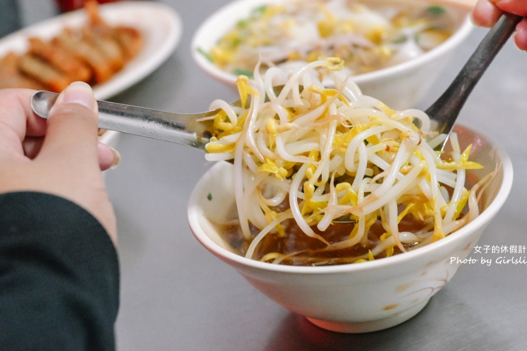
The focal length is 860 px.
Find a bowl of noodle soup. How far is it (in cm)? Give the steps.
Pixel: (343, 200)
Endpoints: (210, 171), (483, 231)
Span in pixels = √((483 - 210)² + (231 - 171)²) = 280 px
Actual span ≈ 12.5 cm
Depth = focal length × actual span / span in pixels = 860 × 12.5 / 280 = 38.4 cm
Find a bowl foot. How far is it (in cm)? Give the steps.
Pixel: (370, 323)
Endpoints: (308, 321), (427, 303)
Span in pixels = √((427 - 308)² + (321 - 303)²) = 120 px
Actual span ≈ 5.6 cm
Depth = focal length × actual span / span in pixels = 860 × 5.6 / 120 = 40.1 cm
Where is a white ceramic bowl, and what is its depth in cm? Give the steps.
Pixel: (355, 281)
Endpoints: (212, 252), (471, 248)
Span in pixels = √((471 - 212)² + (252 - 248)²) = 259 px
Actual span ≈ 10.9 cm
Depth = focal length × actual span / span in pixels = 860 × 10.9 / 259 = 36.2 cm
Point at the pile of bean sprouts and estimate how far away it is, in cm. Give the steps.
Pixel: (336, 161)
Endpoints: (215, 123), (478, 209)
Span in pixels = √((478 - 215)² + (209 - 123)²) = 277 px
Actual span ≈ 12.5 cm
Depth = focal length × actual span / span in pixels = 860 × 12.5 / 277 = 38.8 cm
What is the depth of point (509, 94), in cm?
59.4
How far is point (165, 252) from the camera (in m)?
0.493
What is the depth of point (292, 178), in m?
0.395
